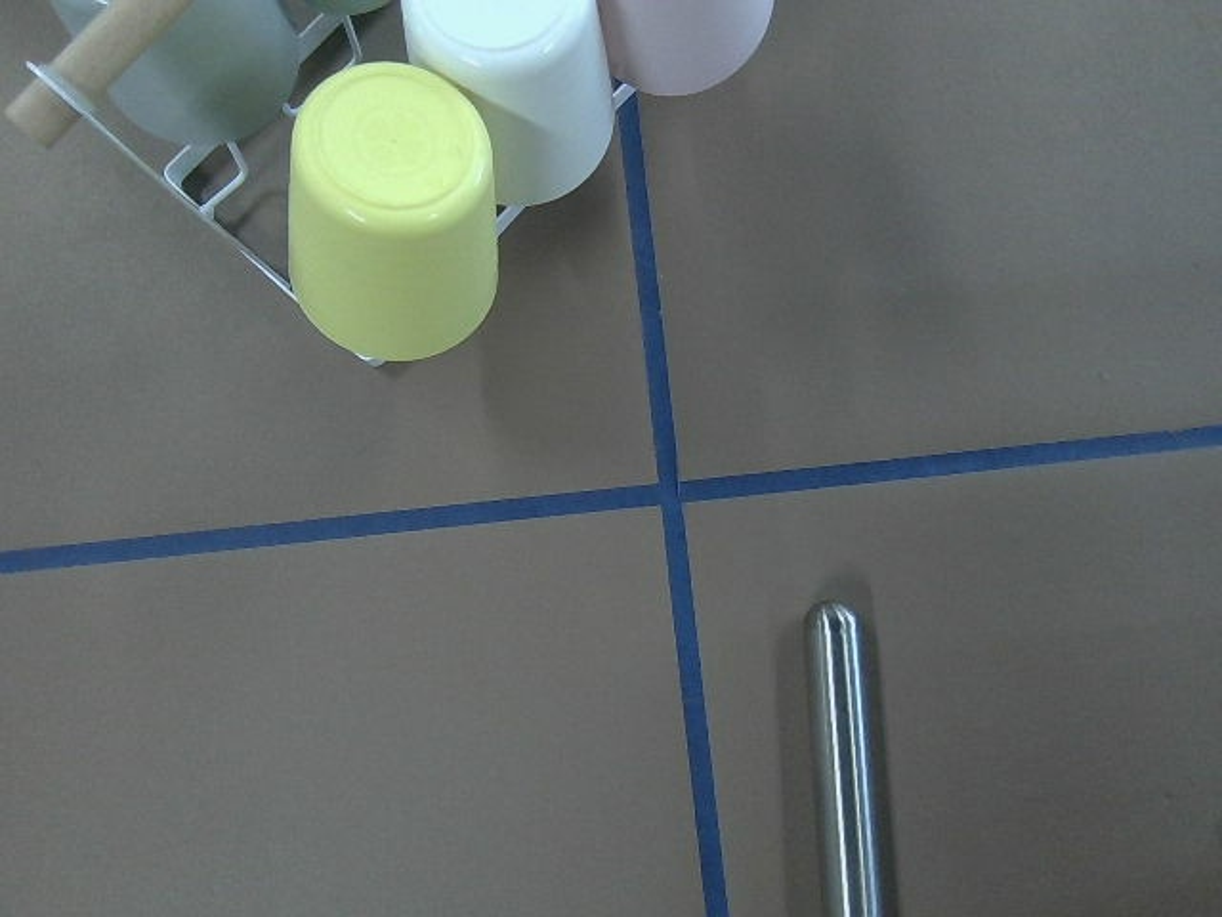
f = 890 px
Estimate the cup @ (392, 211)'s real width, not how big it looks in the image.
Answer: 6.1 centimeters
